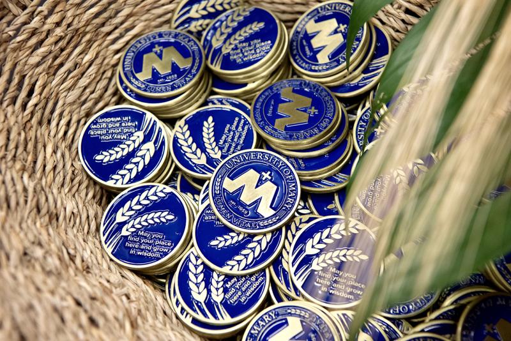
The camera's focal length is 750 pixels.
Let's figure out how wide the stack of coins seen at (305, 129) is. Tell me briefly. Answer: Roughly 0.040 metres.
From the image, estimate how long the stack of coins seen at (305, 129) really is. Tell me briefly. Answer: Somewhere around 0.060 metres.
Quick one: depth of the green leaf seen at (401, 60)? Tell me briefly. Answer: Looks like 0.270 metres.
Depth of the blue enamel coin seen at (218, 292) from the viewer? Tell me briefly. Answer: About 0.346 metres.
What distance is the stack of coins seen at (305, 129) from the camera at? Tell me briefly. Answer: About 0.364 metres from the camera.
